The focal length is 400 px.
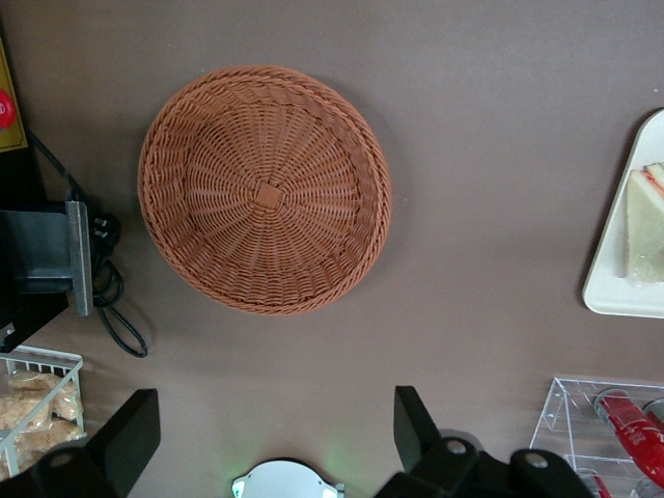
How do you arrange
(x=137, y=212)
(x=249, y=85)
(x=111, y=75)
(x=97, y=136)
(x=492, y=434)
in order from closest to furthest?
(x=249, y=85) < (x=111, y=75) < (x=97, y=136) < (x=137, y=212) < (x=492, y=434)

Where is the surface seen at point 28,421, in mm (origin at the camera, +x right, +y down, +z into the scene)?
(-407, 222, 532)

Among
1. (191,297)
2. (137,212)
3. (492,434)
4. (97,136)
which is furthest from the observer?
(492,434)

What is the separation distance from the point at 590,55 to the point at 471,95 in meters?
0.13

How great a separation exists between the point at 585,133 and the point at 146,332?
649 millimetres

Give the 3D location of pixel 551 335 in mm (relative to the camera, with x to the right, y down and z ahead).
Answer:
(310, 116, 573)

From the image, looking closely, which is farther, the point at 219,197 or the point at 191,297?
the point at 191,297

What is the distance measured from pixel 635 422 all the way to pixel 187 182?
2.256 feet

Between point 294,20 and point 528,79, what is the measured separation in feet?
0.87

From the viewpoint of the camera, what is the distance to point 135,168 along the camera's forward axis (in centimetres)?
50.9

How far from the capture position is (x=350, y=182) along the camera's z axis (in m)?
0.48

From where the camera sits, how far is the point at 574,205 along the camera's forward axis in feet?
1.63

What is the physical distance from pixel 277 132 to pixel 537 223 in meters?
0.34

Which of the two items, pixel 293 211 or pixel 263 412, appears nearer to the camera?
pixel 293 211

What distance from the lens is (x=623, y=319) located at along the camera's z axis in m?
0.56

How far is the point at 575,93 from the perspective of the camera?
446 mm

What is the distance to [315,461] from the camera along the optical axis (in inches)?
27.50

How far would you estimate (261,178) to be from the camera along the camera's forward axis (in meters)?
0.48

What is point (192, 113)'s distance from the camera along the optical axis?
44.2 cm

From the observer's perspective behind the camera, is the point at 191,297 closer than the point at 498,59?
No

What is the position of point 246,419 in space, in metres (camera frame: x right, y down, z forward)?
(-0.148, 0.276, 0.671)

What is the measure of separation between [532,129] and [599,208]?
136 millimetres

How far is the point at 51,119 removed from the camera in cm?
49.0
